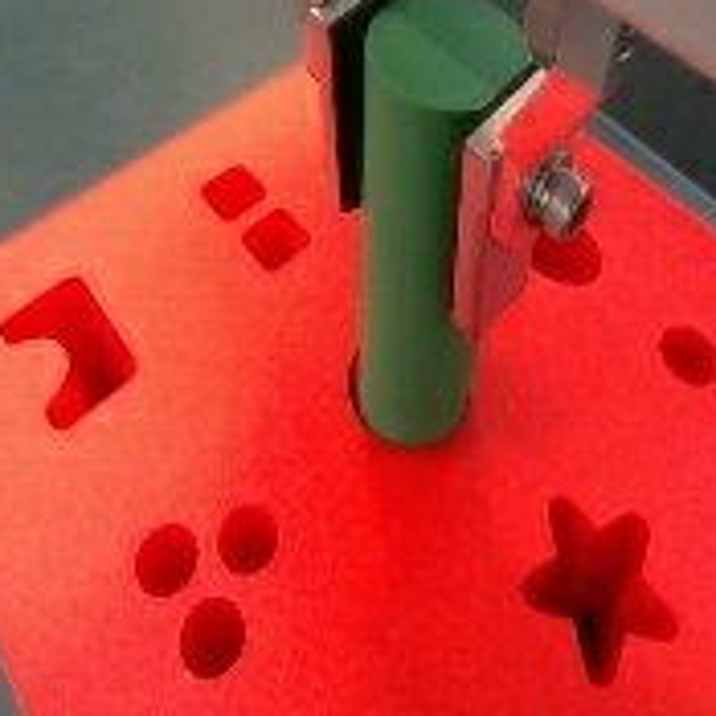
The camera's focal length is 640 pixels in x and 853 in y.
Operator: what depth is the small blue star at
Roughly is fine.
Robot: The camera can't see the small blue star from here.
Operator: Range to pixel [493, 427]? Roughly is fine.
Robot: 0.18 m
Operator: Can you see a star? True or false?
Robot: True
